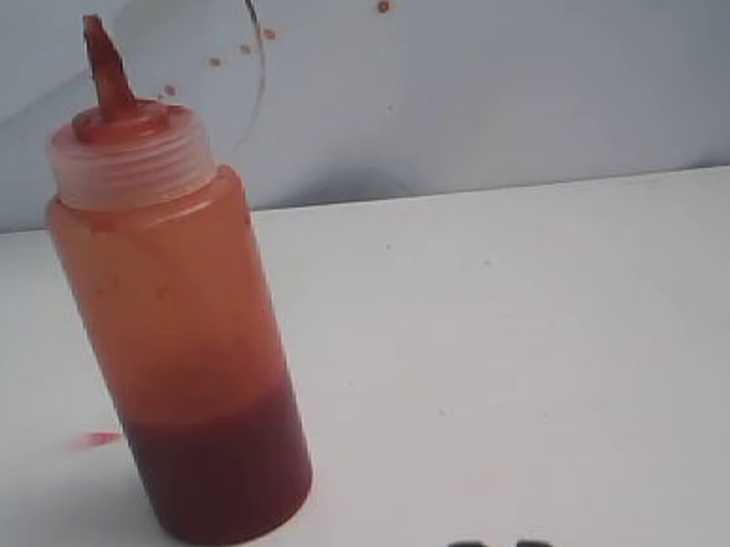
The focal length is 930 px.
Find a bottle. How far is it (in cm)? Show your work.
Location: (149, 223)
Edges: (80, 310), (256, 245)
Span in the image = sqrt((256 - 80)^2 + (310 - 245)^2) = 188 px
Real span ≈ 6.7 cm
Distance = focal length * real span / span in the image = 930 * 6.7 / 188 = 33.1 cm
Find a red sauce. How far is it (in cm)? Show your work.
Location: (229, 478)
Edges: (148, 490), (305, 449)
Span in the image = sqrt((305 - 148)^2 + (490 - 449)^2) = 162 px
Real span ≈ 6.6 cm
Distance = focal length * real span / span in the image = 930 * 6.6 / 162 = 37.9 cm
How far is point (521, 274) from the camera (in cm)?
58.9
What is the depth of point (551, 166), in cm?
70.8
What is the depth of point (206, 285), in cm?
33.8
